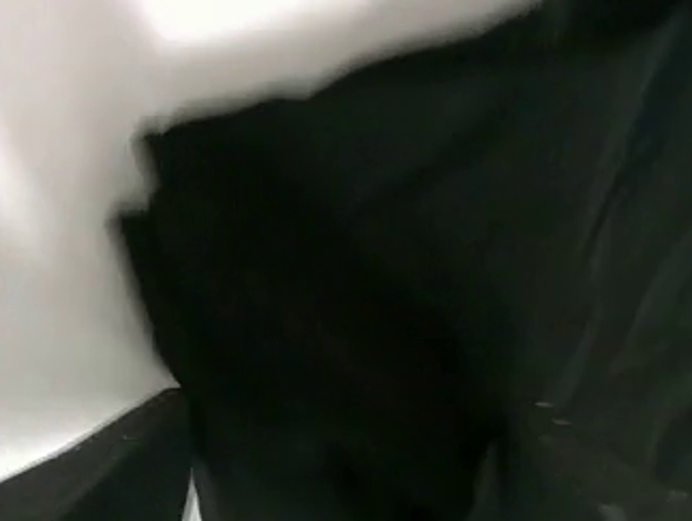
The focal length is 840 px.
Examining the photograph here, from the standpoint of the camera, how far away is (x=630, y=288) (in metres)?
0.175

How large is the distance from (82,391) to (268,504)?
4.1 cm

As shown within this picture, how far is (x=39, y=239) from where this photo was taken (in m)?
0.141

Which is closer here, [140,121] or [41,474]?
[41,474]

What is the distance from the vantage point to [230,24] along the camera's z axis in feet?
0.469

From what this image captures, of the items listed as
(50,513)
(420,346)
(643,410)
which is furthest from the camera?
(643,410)

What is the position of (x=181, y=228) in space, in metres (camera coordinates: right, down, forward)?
(-0.027, -0.005, 0.140)

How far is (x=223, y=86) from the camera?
0.477 ft

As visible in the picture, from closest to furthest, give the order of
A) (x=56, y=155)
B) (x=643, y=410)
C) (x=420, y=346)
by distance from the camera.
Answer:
(x=56, y=155) → (x=420, y=346) → (x=643, y=410)

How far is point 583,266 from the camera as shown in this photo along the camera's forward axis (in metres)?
0.166

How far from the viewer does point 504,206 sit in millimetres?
155

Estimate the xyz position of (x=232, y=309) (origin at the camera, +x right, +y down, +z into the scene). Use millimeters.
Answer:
(-20, 8, 144)

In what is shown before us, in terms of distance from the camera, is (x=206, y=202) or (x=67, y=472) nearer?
(x=67, y=472)

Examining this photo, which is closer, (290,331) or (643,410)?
(290,331)

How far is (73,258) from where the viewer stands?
145 millimetres

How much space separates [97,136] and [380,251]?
2.04 inches

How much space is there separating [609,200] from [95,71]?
0.320 ft

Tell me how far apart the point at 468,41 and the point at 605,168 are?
0.036 metres

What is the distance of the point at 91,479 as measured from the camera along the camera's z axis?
98 millimetres

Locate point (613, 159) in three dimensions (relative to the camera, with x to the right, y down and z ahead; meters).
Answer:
(0.051, -0.020, 0.161)

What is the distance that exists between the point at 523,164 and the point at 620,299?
0.042 meters

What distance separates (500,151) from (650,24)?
1.59 inches

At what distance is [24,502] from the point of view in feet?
0.299
